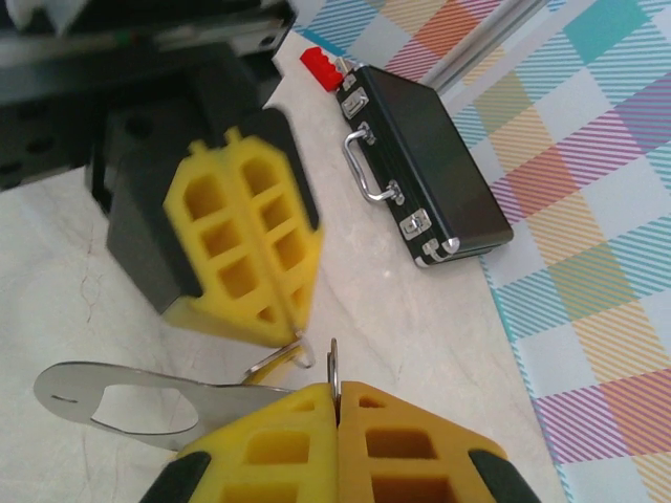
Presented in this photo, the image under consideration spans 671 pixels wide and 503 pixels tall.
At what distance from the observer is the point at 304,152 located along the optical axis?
50.2cm

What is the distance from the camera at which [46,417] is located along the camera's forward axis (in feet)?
0.762

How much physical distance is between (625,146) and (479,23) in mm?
349

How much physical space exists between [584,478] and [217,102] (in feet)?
2.167

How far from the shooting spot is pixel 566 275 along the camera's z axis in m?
0.602

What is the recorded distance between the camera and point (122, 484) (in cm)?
24.0

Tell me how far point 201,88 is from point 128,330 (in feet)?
0.739

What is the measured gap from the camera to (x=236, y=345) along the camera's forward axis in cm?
32.8

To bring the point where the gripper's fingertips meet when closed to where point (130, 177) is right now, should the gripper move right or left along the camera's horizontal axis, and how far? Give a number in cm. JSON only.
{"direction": "left", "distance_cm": 4.8}

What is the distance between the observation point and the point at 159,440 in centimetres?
25.5

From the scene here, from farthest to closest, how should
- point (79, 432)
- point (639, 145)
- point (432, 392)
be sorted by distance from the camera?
point (639, 145) > point (432, 392) > point (79, 432)

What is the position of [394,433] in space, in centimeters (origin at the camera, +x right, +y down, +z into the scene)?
(1.1, 3.1, 7.1)

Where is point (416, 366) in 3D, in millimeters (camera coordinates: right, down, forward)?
(95, 125, 454)

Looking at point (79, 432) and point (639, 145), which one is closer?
point (79, 432)

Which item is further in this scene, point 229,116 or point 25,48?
point 229,116

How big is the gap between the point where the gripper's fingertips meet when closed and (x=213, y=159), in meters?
0.069

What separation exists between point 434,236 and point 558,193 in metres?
0.263

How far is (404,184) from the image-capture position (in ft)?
1.752

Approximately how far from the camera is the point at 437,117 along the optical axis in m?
0.651

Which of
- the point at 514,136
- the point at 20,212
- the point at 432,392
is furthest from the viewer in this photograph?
the point at 514,136

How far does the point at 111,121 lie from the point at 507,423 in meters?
0.555

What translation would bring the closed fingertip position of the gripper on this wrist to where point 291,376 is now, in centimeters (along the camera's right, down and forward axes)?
(-3.4, 7.0, 25.5)

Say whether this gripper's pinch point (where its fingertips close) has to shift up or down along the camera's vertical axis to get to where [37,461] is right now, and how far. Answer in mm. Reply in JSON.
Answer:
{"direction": "down", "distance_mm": 78}

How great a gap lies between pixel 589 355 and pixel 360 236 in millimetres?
365

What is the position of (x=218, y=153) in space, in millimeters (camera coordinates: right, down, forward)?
(-29, -26, 108)

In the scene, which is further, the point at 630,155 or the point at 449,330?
the point at 630,155

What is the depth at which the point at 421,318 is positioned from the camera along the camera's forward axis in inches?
19.65
